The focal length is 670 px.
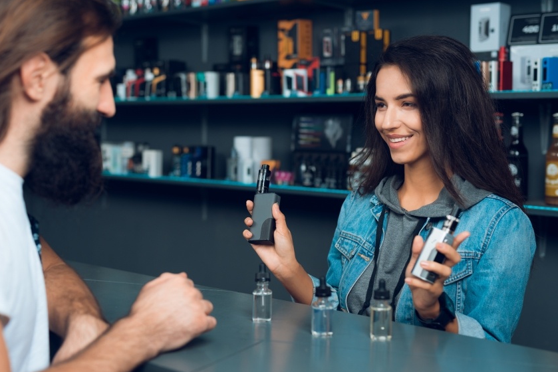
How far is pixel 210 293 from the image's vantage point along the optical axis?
1.60 metres

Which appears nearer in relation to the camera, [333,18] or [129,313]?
[129,313]

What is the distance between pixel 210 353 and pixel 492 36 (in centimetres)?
219

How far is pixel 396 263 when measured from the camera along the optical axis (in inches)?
69.6

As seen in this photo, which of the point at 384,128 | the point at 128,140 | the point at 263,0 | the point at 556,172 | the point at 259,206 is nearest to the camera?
the point at 259,206

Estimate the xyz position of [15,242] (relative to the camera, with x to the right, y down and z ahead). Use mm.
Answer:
(-388, 83, 985)

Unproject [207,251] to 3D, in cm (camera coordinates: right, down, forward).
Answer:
(-44, 40, 414)

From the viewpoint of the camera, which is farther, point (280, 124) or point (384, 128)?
point (280, 124)

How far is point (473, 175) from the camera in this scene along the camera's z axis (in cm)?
174

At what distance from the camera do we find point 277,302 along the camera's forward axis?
1.52 meters

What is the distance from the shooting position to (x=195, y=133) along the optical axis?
4.14 metres

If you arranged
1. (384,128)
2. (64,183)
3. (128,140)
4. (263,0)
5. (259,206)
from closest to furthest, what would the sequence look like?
1. (64,183)
2. (259,206)
3. (384,128)
4. (263,0)
5. (128,140)

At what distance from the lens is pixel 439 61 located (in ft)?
5.84

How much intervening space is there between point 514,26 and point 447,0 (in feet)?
1.42

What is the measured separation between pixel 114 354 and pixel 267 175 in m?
0.59

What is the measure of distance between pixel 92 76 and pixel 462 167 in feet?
3.32

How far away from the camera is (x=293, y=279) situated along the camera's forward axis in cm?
176

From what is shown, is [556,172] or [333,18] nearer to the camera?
[556,172]

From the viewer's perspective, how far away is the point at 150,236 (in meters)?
4.42

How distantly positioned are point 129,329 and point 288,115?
8.79ft

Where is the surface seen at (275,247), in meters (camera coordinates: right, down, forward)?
(-0.01, 0.16, 1.74)

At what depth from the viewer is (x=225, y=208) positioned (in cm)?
403

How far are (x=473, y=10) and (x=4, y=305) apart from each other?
2.54 metres
